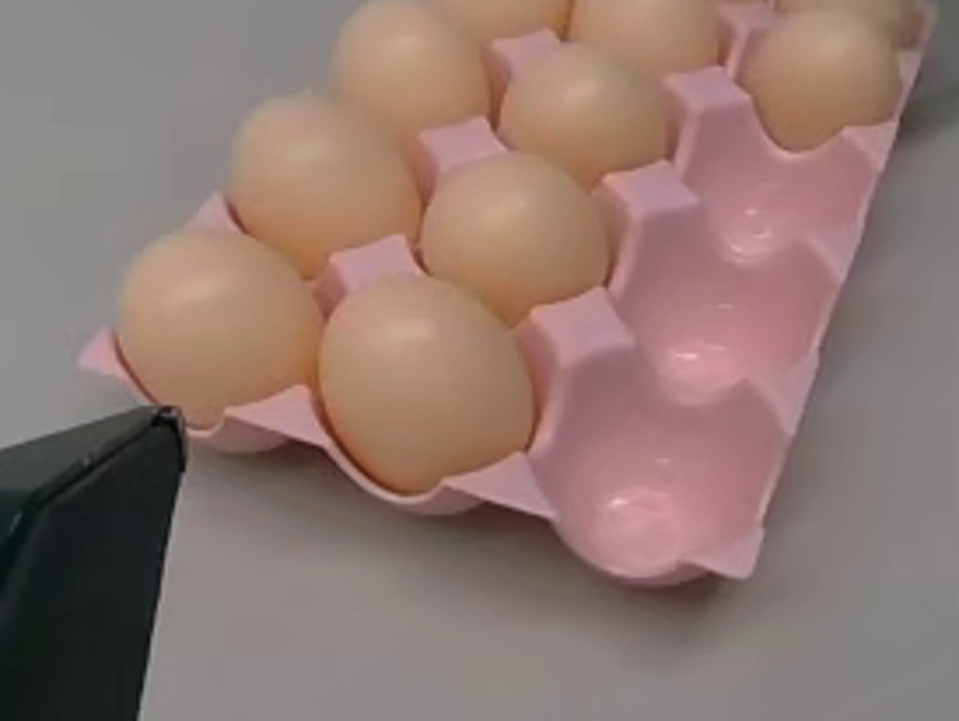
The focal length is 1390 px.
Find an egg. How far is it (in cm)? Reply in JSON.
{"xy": [425, 383], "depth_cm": 24.6}
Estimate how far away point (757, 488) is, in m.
0.254
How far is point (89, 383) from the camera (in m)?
0.298
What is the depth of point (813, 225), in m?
0.321
